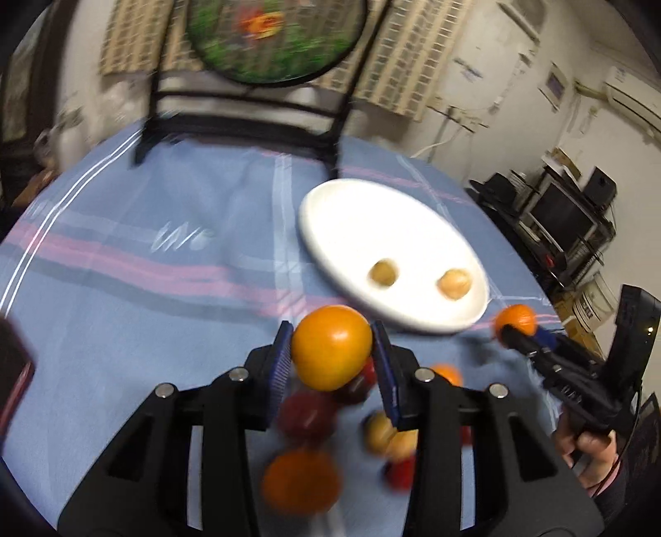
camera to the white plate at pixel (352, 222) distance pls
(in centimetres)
33.0 cm
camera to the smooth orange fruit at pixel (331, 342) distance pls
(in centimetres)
10.3 cm
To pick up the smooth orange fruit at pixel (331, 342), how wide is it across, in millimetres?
38 mm
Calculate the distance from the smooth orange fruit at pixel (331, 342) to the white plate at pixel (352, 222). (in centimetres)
24.4 cm
